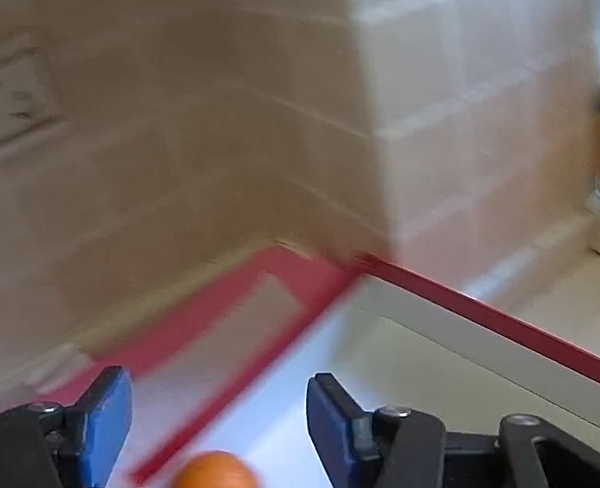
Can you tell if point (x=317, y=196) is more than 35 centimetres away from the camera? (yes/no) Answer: yes
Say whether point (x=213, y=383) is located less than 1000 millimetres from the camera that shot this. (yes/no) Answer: yes
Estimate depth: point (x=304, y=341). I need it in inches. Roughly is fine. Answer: about 16 inches
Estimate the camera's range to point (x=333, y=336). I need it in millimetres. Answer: about 417 millimetres
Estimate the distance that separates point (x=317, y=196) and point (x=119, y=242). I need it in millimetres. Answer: about 181 millimetres
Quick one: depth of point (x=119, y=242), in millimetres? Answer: about 505 millimetres
